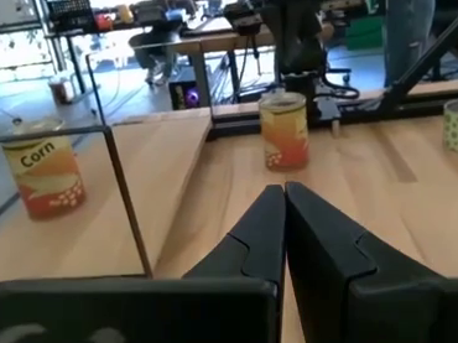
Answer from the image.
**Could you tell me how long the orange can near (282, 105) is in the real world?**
roughly 10.7 centimetres

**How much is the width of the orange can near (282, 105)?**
roughly 6.6 centimetres

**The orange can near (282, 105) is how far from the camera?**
roughly 54.5 centimetres

